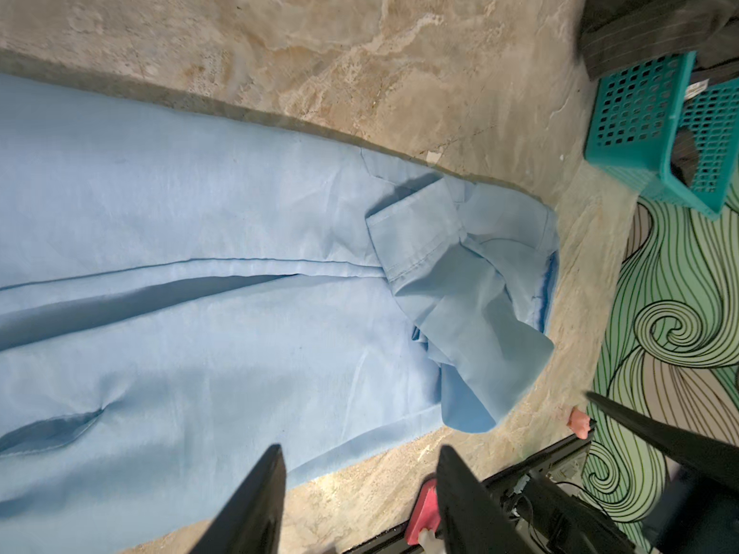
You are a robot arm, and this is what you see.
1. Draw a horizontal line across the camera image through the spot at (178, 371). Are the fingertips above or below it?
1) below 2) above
1)
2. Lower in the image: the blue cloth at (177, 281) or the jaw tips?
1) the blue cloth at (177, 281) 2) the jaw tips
2)
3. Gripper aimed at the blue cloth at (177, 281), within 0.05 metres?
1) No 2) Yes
1)
